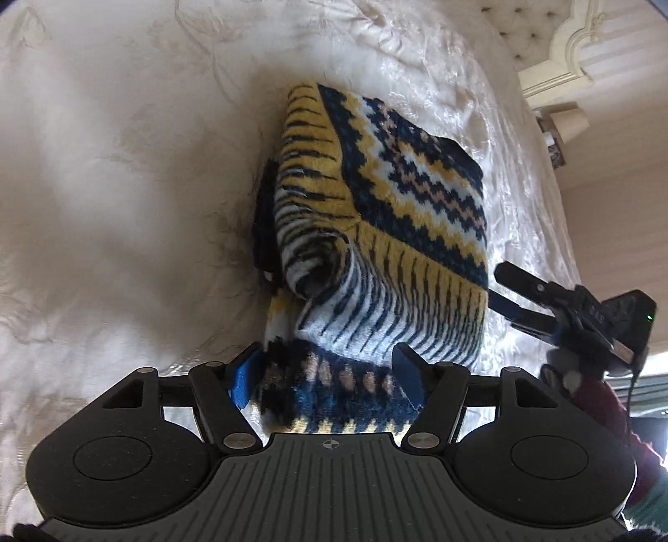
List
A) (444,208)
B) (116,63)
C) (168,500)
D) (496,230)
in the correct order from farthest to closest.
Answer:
(496,230) → (444,208) → (116,63) → (168,500)

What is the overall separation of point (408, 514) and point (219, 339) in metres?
0.123

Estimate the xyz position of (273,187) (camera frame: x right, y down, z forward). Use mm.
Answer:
(-31, -50, 163)

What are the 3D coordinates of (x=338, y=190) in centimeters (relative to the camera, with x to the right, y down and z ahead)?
(0.4, -4.7, 16.2)

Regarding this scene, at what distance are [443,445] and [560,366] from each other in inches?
9.38

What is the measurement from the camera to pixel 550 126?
1.423 m

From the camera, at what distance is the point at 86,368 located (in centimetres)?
9.6

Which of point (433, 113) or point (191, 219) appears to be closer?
point (191, 219)

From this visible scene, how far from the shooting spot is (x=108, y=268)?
0.363ft

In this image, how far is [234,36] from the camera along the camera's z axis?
0.533 ft

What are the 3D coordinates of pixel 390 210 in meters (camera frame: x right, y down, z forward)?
(0.037, -0.042, 0.185)

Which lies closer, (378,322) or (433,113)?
(378,322)

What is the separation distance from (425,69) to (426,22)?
28.1 centimetres

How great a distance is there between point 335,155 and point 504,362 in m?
0.368

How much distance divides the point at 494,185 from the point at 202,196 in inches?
18.69

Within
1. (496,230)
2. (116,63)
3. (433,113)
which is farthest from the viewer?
(496,230)

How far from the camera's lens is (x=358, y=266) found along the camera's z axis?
146 millimetres

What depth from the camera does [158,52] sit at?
0.125 metres

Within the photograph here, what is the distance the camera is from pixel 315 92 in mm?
175

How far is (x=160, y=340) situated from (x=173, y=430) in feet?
0.248

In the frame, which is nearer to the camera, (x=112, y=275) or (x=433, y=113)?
(x=112, y=275)

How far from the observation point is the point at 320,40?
0.222 metres

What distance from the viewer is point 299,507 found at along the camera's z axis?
43 mm
